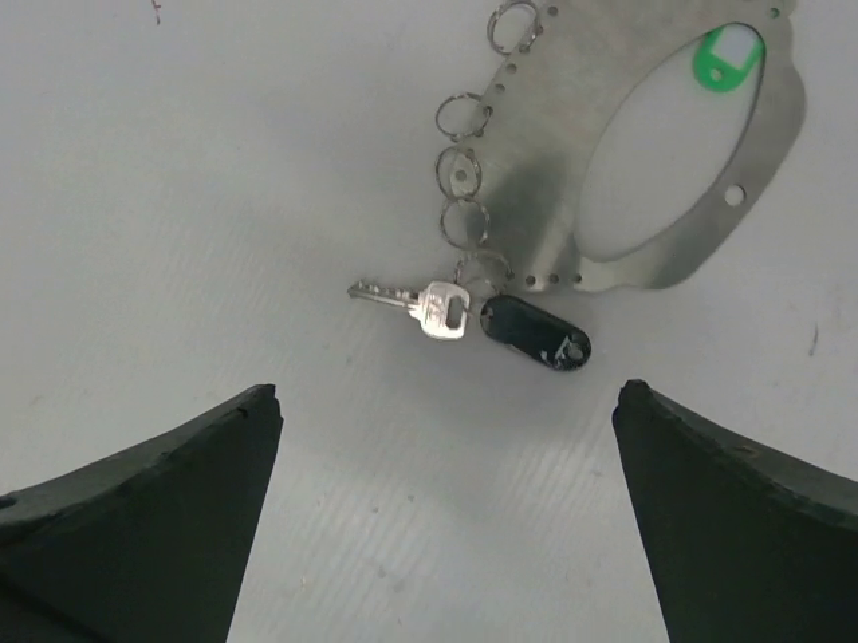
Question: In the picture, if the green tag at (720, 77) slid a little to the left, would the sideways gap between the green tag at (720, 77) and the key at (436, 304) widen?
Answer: No

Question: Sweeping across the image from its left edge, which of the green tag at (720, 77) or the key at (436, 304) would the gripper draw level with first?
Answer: The key

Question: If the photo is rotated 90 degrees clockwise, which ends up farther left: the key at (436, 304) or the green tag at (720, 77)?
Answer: The key

